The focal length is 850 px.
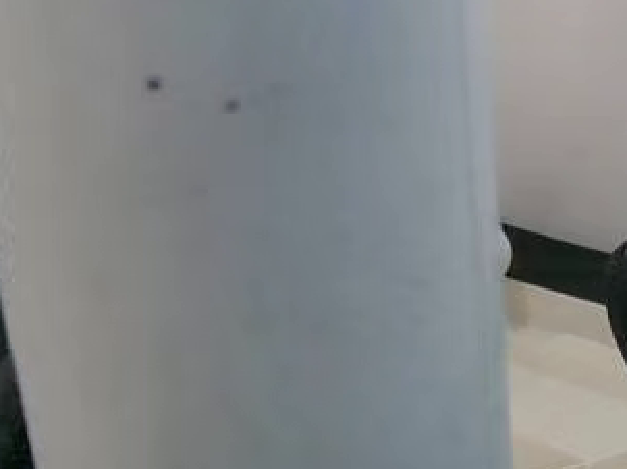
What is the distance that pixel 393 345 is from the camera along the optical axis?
0.185ft

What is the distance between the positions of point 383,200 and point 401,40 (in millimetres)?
10

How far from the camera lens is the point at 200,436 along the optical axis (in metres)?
0.057

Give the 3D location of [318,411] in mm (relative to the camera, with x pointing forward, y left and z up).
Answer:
(57, 0, -12)

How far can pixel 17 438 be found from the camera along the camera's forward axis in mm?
68

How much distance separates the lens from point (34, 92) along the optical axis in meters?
0.056

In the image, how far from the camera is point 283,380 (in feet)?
0.185

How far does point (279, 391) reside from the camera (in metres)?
0.056

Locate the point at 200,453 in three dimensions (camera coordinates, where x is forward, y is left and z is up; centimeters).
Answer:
(5.8, 0.8, -1.5)

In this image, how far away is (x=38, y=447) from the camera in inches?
2.52

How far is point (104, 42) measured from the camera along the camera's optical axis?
52 mm

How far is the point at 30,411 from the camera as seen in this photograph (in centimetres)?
6.4

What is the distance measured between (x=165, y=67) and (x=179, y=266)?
0.51 inches

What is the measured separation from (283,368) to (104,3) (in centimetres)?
2.6

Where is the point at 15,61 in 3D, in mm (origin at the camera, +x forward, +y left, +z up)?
(56, 20, 11)

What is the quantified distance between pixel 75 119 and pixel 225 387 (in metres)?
0.020
